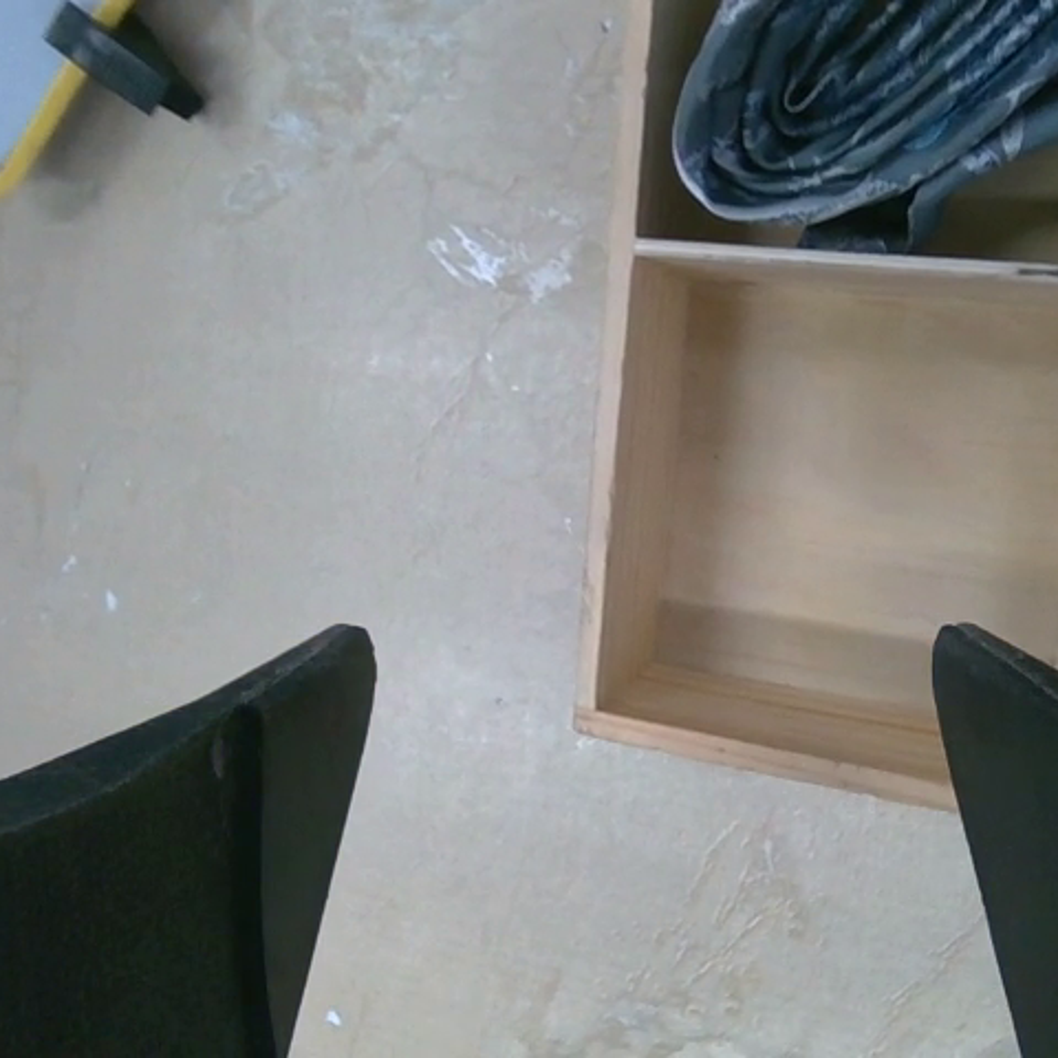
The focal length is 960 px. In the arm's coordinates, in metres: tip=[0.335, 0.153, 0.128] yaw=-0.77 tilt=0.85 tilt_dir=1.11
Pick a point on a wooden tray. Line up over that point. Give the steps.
Wooden tray: at (880, 402)
Where the gripper would land: (794, 560)
Offset right in the image ≈ 0.022 m
Offset up in the image ≈ 0.041 m
Image right, in the arm's axes = (cos(yaw), sin(yaw)) = (cos(-0.77), sin(-0.77)) = (0.718, -0.696)
Image up, in the arm's axes = (-sin(yaw), cos(yaw)) = (0.696, 0.718)
Move = offset right × image right + offset up × image up = 0.022 × (0.718, -0.696) + 0.041 × (0.696, 0.718) = (0.044, 0.014) m
Target = tip + move = (0.335, 0.153) + (0.044, 0.014) = (0.379, 0.167) m
Distance to move = √(0.044² + 0.014²) = 0.046 m
Lined up to begin with (within 0.02 m)? 0.046 ≥ 0.02, so no
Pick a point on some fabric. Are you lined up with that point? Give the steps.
Fabric: at (860, 100)
Where the gripper would land: (794, 560)
Offset right in the image ≈ 0.022 m
Offset up in the image ≈ 0.101 m
Image right, in the arm's axes = (cos(yaw), sin(yaw)) = (cos(-0.77), sin(-0.77)) = (0.718, -0.696)
Image up, in the arm's axes = (-sin(yaw), cos(yaw)) = (0.696, 0.718)
Move = offset right × image right + offset up × image up = 0.022 × (0.718, -0.696) + 0.101 × (0.696, 0.718) = (0.086, 0.057) m
Target = tip + move = (0.335, 0.153) + (0.086, 0.057) = (0.421, 0.210) m
Distance to move = √(0.086² + 0.057²) = 0.103 m
Lined up (within 0.02 m)? 0.103 ≥ 0.02, so no
